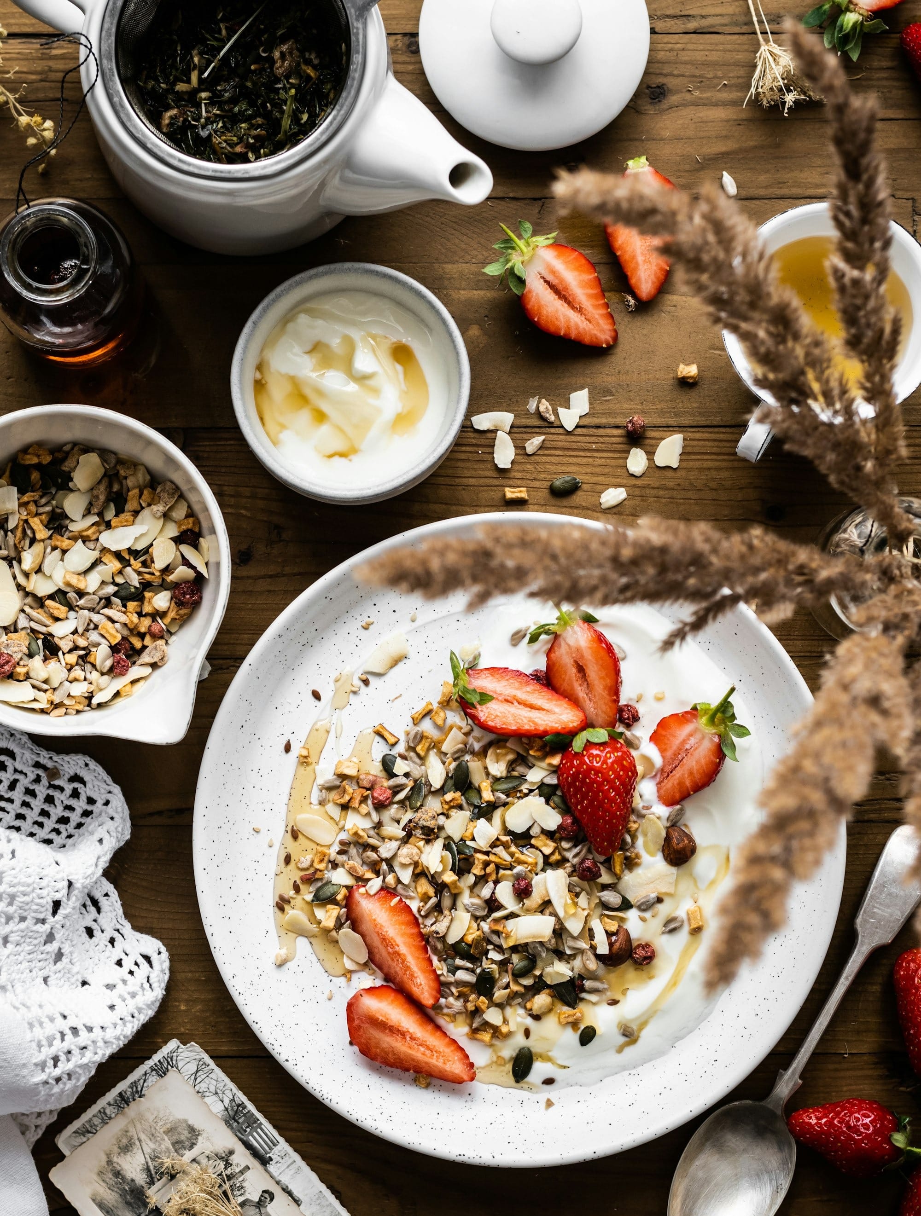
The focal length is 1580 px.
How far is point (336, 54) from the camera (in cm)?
52.2
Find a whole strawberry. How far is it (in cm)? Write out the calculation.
Pixel: (599, 787)
Edge pixels: (590, 730), (609, 855)
Size in pixels = sqrt((609 - 590)^2 + (855 - 730)^2) = 126 px
Real size: about 4.5 cm
Depth = focal length * real size / size in pixels = 1580 * 4.5 / 126 = 56.4 cm
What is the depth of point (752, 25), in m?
0.586
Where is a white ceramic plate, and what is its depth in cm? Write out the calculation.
Pixel: (306, 985)
Edge pixels: (218, 713), (724, 1092)
Size in pixels = sqrt((724 - 218)^2 + (1092 - 713)^2) = 632 px
Real size: about 23.3 cm
Depth = focal length * real size / size in pixels = 1580 * 23.3 / 632 = 58.2 cm
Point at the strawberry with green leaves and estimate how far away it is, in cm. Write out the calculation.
Pixel: (555, 286)
Edge pixels: (499, 225), (613, 343)
Size in pixels = sqrt((613 - 499)^2 + (343 - 225)^2) = 164 px
Real size: about 6.1 cm
Depth = focal length * real size / size in pixels = 1580 * 6.1 / 164 = 58.8 cm
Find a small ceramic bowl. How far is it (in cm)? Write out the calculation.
Pixel: (391, 293)
Edge pixels: (349, 262), (354, 505)
Size in pixels = sqrt((354 - 349)^2 + (505 - 262)^2) = 243 px
Real size: about 8.7 cm
Depth = focal length * real size / size in pixels = 1580 * 8.7 / 243 = 56.6 cm
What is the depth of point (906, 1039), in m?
0.590
